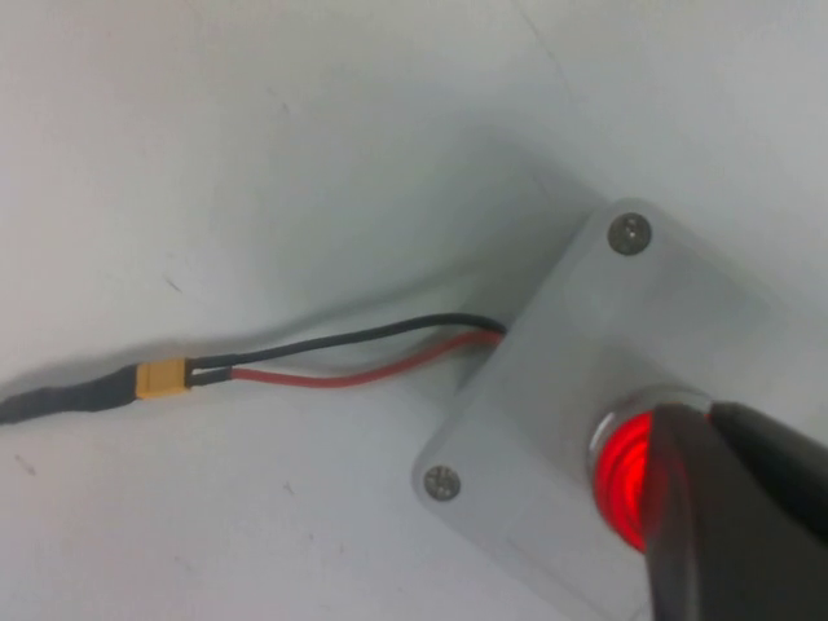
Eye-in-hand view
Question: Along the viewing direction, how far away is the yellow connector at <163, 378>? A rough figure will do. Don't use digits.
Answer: nine inches

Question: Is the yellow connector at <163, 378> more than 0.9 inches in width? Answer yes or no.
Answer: no

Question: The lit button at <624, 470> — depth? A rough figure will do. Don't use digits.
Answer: five inches

